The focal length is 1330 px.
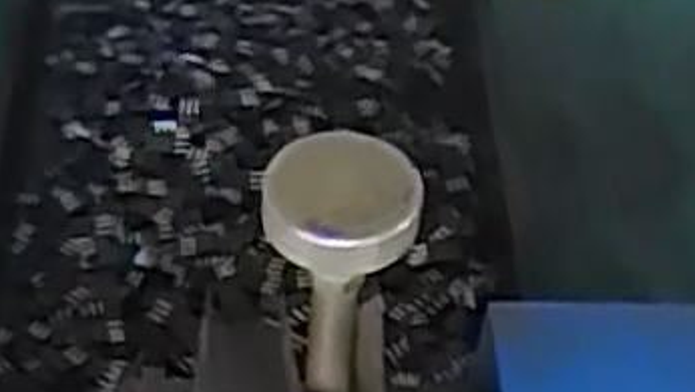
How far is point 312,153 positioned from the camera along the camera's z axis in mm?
412

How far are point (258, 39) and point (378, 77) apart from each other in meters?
0.104

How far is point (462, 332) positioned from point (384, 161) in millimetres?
493

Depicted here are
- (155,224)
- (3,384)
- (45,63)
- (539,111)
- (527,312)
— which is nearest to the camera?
(527,312)

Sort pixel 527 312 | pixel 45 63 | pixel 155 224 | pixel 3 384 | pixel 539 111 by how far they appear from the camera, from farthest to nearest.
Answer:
pixel 539 111, pixel 45 63, pixel 155 224, pixel 3 384, pixel 527 312

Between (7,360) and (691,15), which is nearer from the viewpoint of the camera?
(7,360)

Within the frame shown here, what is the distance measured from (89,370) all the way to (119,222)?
138 mm

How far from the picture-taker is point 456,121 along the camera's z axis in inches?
40.91

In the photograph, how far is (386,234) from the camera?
0.403 metres

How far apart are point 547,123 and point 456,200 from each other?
0.208m

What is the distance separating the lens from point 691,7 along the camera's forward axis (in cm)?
121.5

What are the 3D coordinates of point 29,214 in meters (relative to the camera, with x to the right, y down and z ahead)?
(-0.230, 0.013, 0.944)

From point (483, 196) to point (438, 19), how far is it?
0.233 m

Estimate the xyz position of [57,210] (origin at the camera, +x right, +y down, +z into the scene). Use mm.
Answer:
(-212, 10, 955)

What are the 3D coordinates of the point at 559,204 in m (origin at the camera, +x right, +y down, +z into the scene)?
(0.163, 0.007, 1.055)

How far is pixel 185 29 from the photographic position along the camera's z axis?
110.8 centimetres

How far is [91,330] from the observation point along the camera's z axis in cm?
86.6

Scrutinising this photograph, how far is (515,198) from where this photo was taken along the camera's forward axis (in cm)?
104.3

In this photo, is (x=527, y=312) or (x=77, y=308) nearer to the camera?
(x=527, y=312)

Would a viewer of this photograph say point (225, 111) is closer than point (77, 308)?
No

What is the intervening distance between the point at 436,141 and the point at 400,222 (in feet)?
2.063

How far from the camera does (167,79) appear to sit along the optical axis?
40.69 inches

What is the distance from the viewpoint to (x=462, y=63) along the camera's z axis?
1.083 meters
